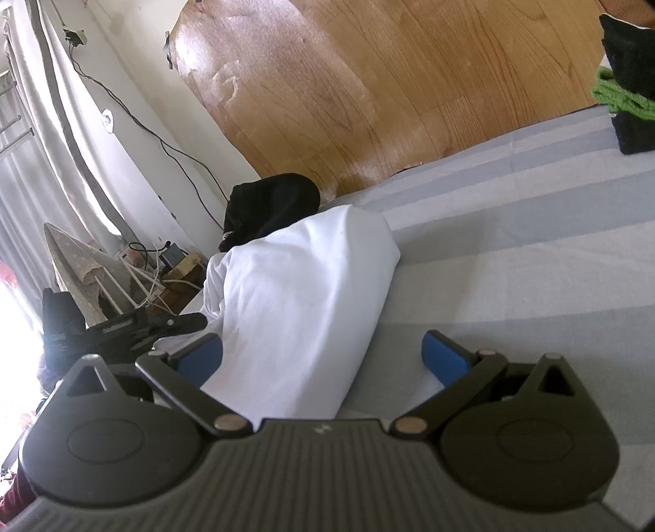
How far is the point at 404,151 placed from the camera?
1.569 feet

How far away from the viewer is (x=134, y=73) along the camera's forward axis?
644mm

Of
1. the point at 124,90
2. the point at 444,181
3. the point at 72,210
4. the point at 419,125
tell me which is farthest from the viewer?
the point at 72,210

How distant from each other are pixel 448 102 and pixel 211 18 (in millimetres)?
500

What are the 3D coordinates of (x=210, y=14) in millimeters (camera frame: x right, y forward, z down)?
(-227, 439, -516)

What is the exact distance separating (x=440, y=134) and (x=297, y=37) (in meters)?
0.30

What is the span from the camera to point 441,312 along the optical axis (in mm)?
163

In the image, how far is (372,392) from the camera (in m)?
0.15

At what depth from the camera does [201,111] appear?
64.5 cm

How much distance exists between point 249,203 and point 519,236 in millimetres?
474

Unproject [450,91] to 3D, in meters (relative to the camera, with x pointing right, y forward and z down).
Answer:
(0.193, 0.367, -0.255)

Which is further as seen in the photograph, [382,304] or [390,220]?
[390,220]

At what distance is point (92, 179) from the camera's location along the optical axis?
32.99 inches

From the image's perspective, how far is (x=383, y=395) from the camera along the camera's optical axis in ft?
0.46

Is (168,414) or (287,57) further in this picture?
(287,57)

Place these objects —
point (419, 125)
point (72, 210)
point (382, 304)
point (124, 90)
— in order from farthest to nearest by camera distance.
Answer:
point (72, 210), point (124, 90), point (419, 125), point (382, 304)

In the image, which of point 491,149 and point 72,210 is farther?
point 72,210

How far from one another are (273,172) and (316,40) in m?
0.33

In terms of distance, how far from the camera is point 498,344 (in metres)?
0.12

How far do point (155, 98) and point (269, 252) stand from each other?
2.565ft

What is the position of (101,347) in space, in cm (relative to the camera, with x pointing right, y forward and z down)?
(-19.9, 21.8, 7.6)

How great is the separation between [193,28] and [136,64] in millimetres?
291

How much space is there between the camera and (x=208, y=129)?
0.68 metres
